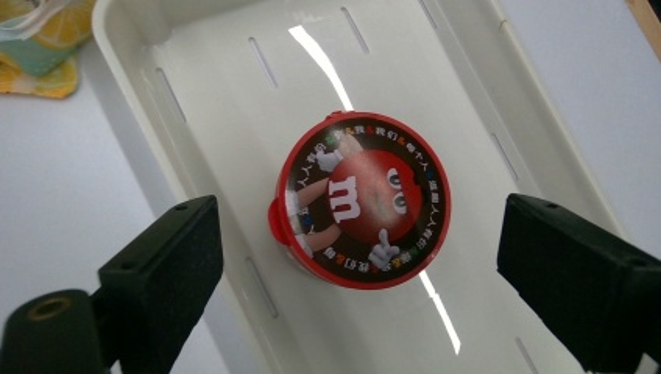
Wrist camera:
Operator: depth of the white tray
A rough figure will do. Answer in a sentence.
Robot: The image puts the white tray at a depth of 19 cm.
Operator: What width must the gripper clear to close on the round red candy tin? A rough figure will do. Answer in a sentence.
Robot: The round red candy tin is roughly 6 cm across.
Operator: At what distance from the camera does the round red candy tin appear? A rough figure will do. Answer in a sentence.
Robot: Along the camera's viewing axis, the round red candy tin is 12 cm out.
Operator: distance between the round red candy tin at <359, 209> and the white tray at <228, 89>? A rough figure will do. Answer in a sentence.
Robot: The estimated distance from the white tray at <228, 89> to the round red candy tin at <359, 209> is 12 cm.
